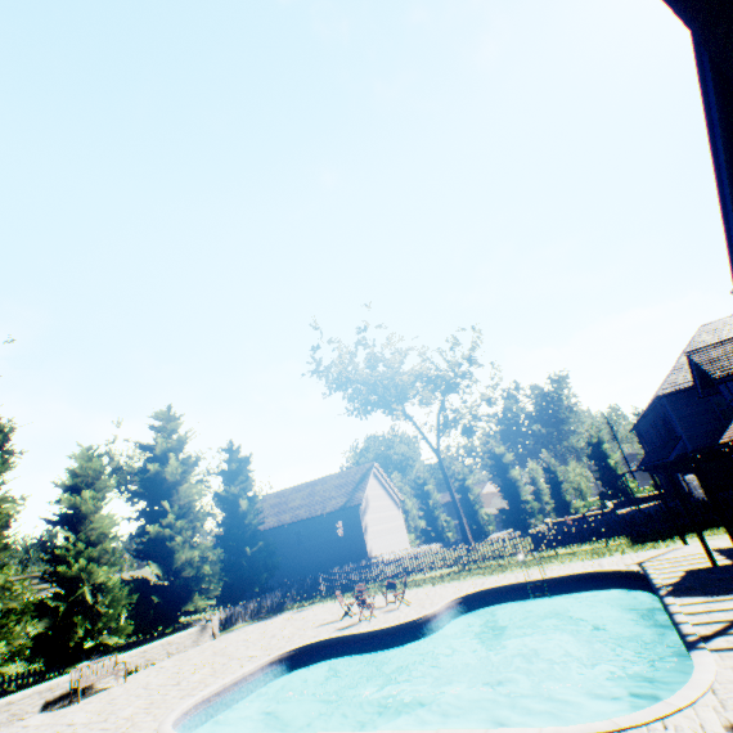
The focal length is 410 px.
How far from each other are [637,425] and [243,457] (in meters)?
34.9

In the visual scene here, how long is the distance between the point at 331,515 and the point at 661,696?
108 feet

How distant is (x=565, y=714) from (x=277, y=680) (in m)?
9.11

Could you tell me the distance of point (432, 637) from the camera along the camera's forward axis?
51.2ft

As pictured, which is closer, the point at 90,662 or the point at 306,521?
the point at 90,662

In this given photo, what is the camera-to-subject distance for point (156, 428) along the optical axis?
26.6m

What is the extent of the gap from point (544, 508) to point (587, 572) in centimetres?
5690

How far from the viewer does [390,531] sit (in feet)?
147

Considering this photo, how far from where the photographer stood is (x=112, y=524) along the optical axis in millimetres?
20270

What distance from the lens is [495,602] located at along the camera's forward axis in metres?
17.9

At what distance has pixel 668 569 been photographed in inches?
564

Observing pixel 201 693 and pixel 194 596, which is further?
pixel 194 596

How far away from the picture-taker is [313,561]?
41.6 m

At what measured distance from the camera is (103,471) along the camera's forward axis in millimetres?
21333

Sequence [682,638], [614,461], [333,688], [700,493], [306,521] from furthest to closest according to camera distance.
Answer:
[614,461] > [306,521] > [700,493] > [333,688] > [682,638]

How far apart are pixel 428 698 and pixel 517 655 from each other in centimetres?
468

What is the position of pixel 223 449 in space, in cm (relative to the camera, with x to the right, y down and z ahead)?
(-1160, 663, 3273)

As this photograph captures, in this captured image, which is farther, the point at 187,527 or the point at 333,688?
the point at 187,527

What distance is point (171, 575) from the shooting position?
2287 cm

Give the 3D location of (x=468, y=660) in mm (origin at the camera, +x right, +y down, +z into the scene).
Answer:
(3983, 11584, 16655)

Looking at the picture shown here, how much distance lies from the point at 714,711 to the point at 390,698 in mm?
11540

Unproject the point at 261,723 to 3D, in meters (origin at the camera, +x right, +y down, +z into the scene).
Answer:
(-3.43, 11.53, 13.41)

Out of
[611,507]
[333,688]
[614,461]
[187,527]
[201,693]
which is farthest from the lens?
[614,461]
